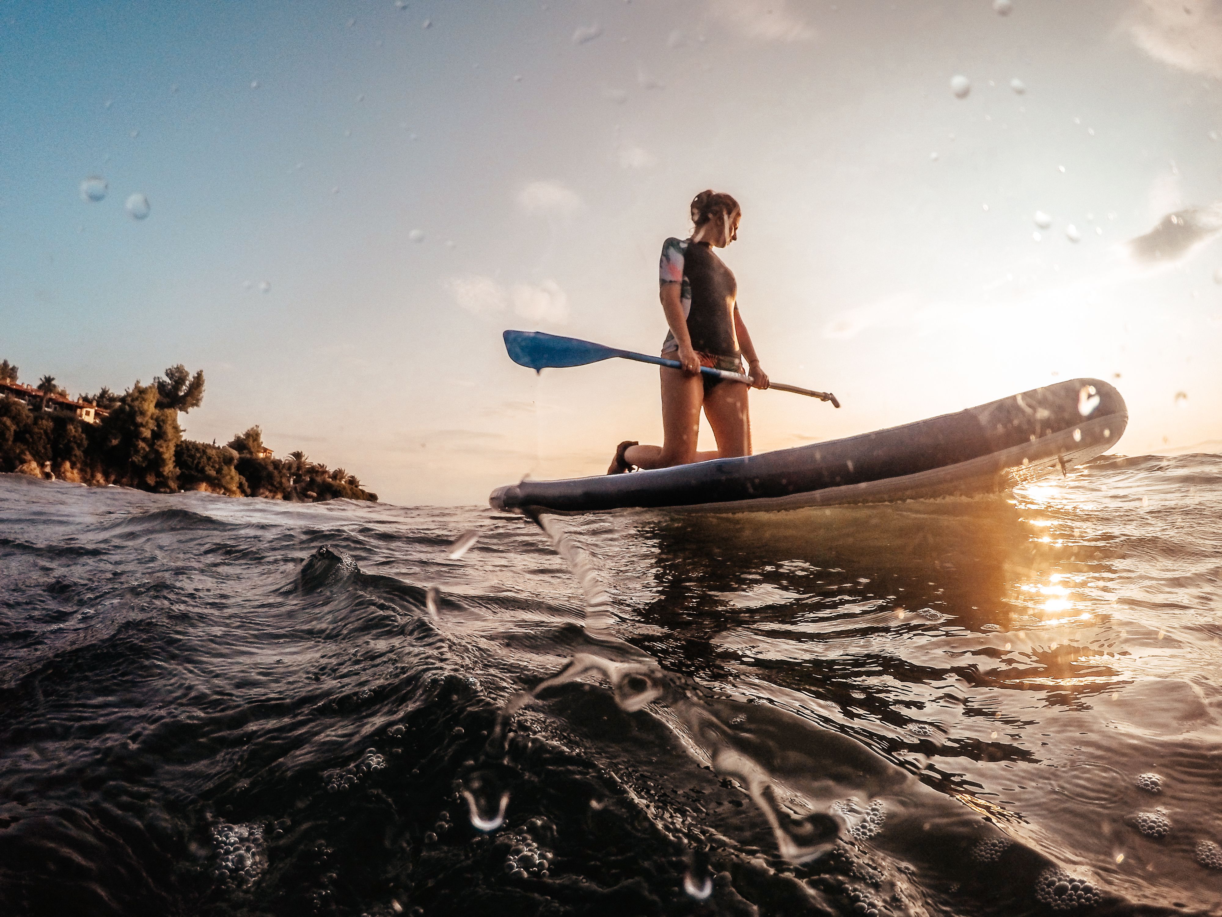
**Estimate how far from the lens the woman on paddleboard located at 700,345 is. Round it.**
The depth is 348 cm.

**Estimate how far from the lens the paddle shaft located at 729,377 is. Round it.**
The depth is 348 cm.

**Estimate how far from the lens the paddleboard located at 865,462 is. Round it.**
The depth is 279 cm.

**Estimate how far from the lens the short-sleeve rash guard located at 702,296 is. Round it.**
The depth is 346 cm.

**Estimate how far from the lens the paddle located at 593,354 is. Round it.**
The depth is 385 cm.

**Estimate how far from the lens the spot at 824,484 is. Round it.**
The depth is 286 cm.

